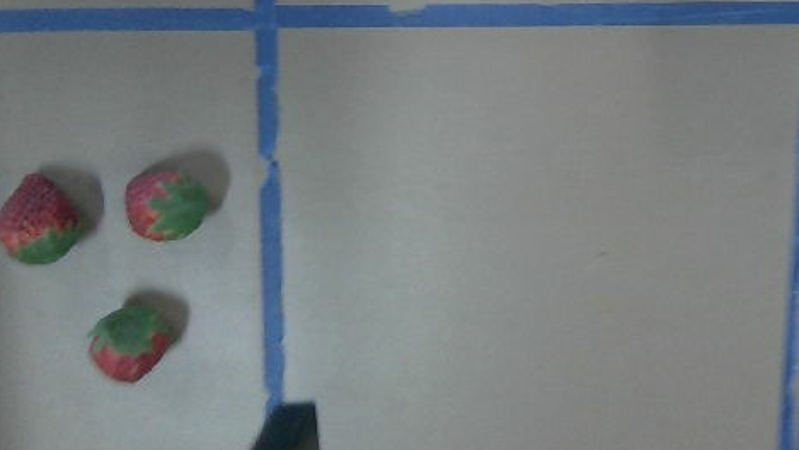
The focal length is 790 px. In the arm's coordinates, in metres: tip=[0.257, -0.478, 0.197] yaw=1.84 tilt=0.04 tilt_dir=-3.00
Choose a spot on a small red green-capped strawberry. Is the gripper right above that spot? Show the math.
Small red green-capped strawberry: at (36, 225)
Going straight down, the gripper lands at: (524, 232)
Error right in the image ≈ -0.206 m
Error up in the image ≈ 0.013 m
Image right, in the arm's axes = (cos(yaw), sin(yaw)) = (cos(1.84), sin(1.84)) = (-0.266, 0.964)
Image up, in the arm's axes = (-sin(yaw), cos(yaw)) = (-0.964, -0.266)
Move = error right · image right + error up · image up = -0.206 · (-0.266, 0.964) + 0.013 · (-0.964, -0.266) = (0.042, -0.202) m
Target = tip + move = (0.257, -0.478) + (0.042, -0.202) = (0.299, -0.680) m
Length of the move = √(0.042² + (-0.202)²) = 0.206 m
Lined up (within 0.02 m)? 0.206 ≥ 0.02, so no
